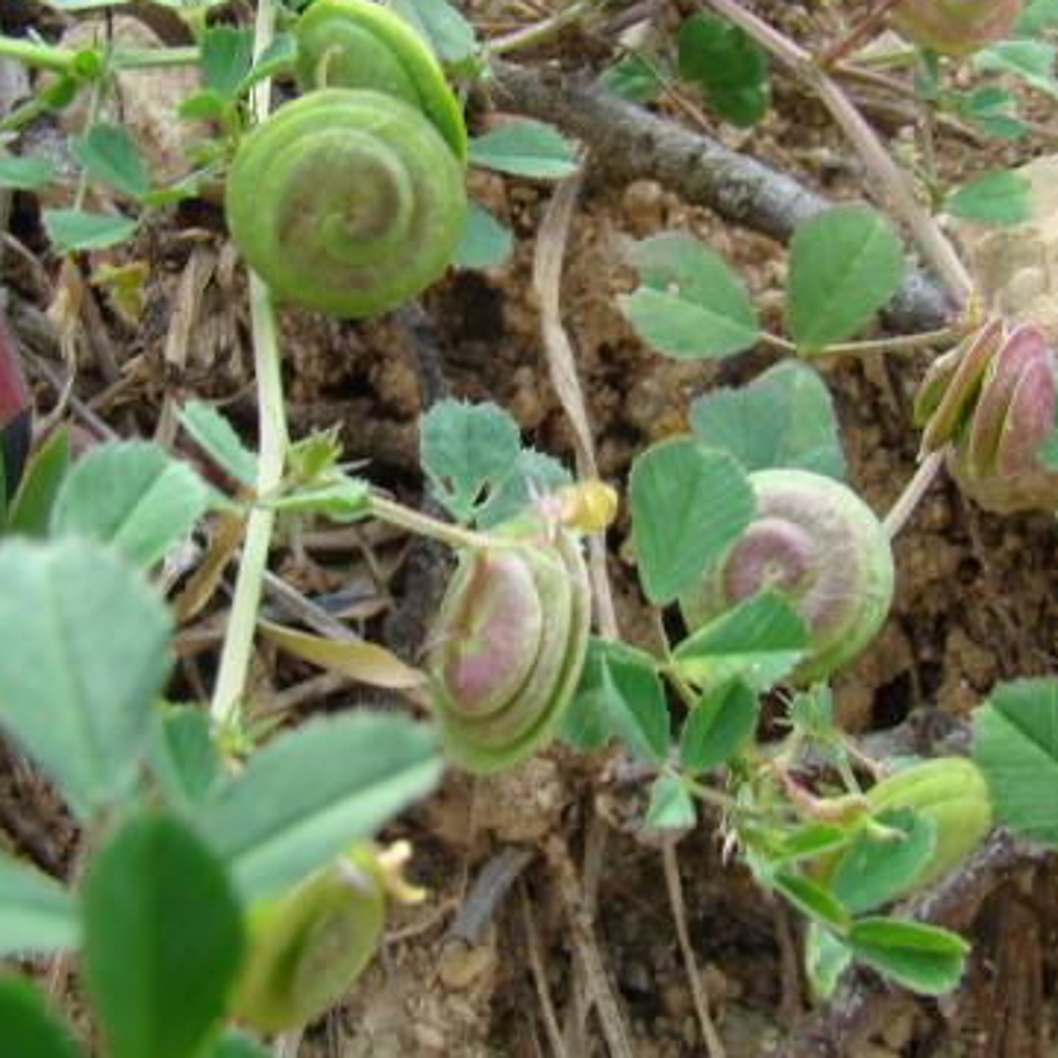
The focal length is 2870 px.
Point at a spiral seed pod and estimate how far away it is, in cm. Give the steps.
Position in the image: (509, 648)
Edge pixels: (474, 771), (539, 536)
Span in the image = √((539 - 474)² + (771 - 536)²) = 244 px
Physical span ≈ 1.5 cm
Distance = focal length × physical span / span in the image = 2870 × 1.5 / 244 = 17.6 cm
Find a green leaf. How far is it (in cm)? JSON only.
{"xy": [157, 947], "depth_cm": 12.3}
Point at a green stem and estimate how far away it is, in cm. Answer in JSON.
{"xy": [263, 365], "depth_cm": 20.7}
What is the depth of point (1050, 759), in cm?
21.4
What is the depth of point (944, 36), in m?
0.25
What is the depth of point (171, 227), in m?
0.25
